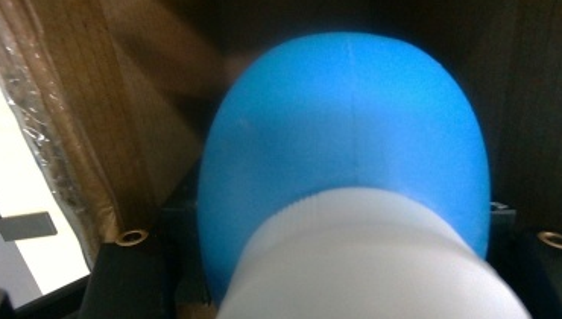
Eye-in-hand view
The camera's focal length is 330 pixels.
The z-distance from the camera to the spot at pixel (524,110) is 8 cm.
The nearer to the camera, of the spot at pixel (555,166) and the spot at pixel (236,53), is the spot at pixel (555,166).
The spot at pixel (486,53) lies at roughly 9 cm from the camera.
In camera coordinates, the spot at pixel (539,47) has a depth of 7 cm.
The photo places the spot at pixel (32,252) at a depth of 28 cm.
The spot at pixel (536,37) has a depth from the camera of 7 cm.
